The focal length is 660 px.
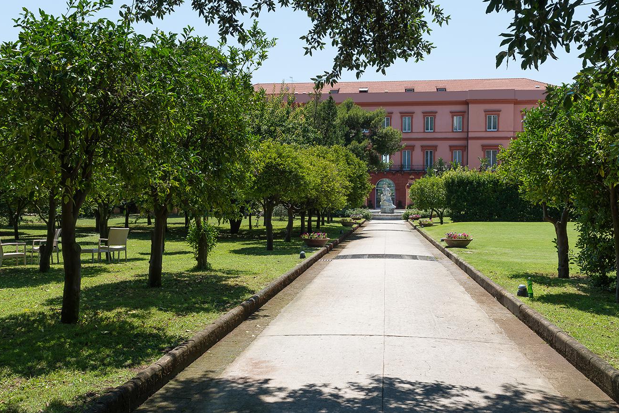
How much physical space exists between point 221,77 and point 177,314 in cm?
573

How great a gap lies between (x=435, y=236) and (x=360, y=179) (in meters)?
12.7

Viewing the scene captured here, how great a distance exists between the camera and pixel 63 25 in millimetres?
7866

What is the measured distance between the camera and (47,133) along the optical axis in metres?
7.55

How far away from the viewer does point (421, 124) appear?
242ft

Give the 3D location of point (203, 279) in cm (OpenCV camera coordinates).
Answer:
(-222, 153, 1370)

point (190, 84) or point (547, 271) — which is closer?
point (190, 84)

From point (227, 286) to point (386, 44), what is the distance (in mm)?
5698

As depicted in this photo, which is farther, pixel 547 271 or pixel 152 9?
pixel 547 271

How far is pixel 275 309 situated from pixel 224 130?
13.1ft

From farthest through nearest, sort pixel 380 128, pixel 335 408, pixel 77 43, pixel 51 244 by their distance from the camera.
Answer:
1. pixel 380 128
2. pixel 51 244
3. pixel 77 43
4. pixel 335 408

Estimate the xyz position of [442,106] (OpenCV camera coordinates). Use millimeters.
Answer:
(14763, -11159, 73175)

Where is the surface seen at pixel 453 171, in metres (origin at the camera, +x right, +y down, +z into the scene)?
(10.49, -2.54, 48.30)

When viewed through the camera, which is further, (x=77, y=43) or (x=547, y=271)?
(x=547, y=271)

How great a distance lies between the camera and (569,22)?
418 cm

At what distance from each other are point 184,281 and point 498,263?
867cm

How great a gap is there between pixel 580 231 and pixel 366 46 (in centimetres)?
689

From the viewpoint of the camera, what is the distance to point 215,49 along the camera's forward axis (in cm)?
1303

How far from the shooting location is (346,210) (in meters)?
57.4

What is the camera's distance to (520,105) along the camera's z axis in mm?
71555

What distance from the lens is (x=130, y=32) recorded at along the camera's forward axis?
8.23m

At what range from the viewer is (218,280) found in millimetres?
13557

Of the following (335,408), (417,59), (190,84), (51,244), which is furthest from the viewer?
(51,244)
